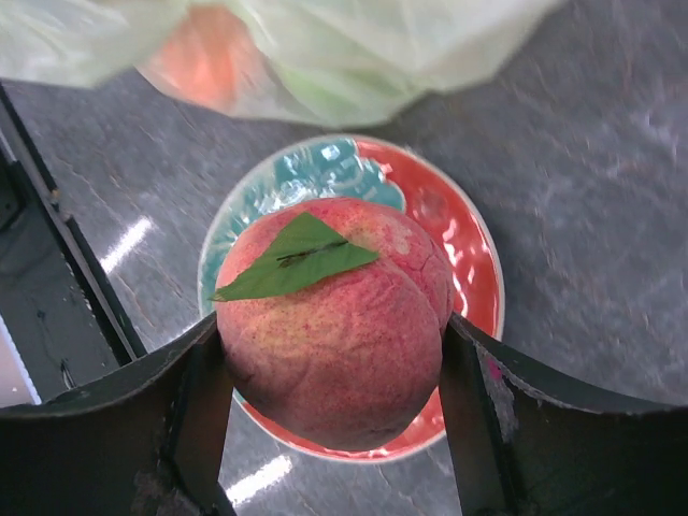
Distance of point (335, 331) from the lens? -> Somewhere near 0.099 m.
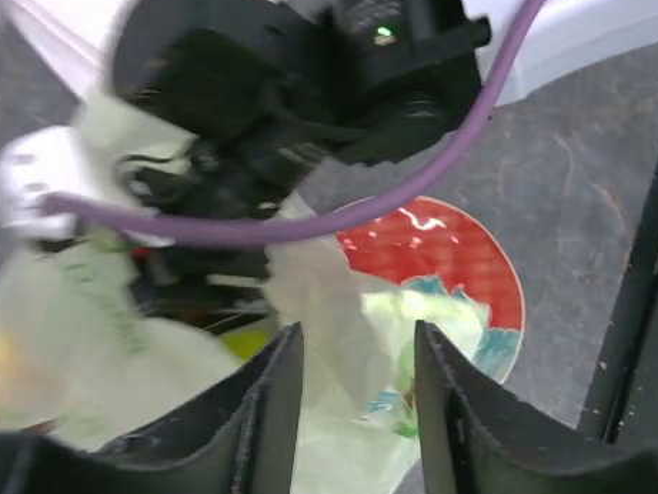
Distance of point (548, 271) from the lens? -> Somewhere near 0.547 m.
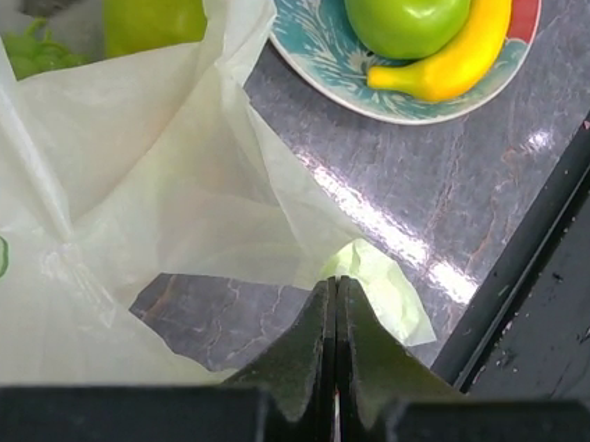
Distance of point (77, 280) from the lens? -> Somewhere near 0.309 m.
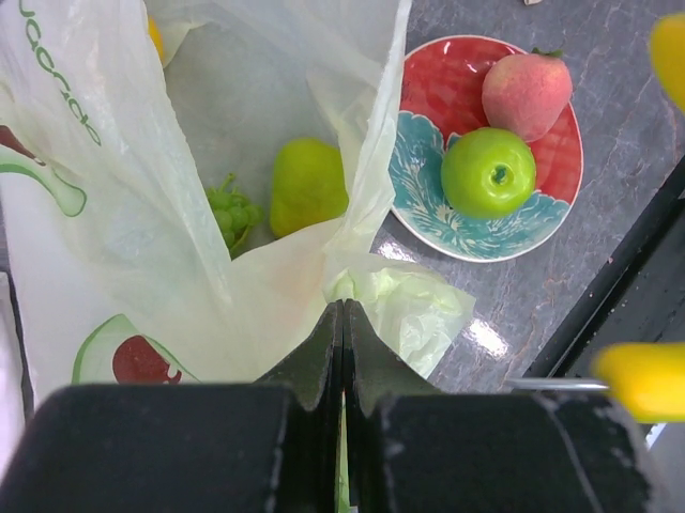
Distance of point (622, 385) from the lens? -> Somewhere near 0.081 m.
